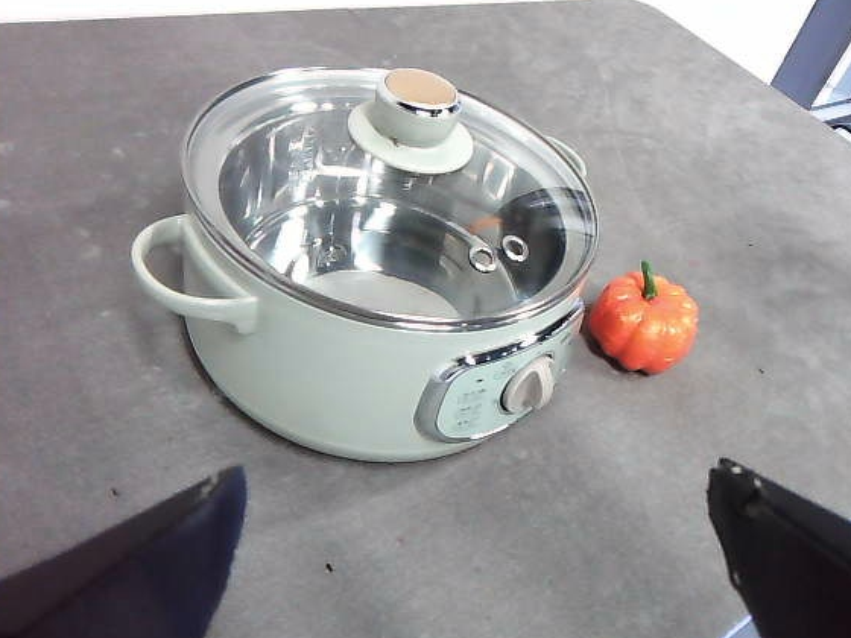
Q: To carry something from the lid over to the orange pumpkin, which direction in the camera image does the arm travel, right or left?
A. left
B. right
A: B
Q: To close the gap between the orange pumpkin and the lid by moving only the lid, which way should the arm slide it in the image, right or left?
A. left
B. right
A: B
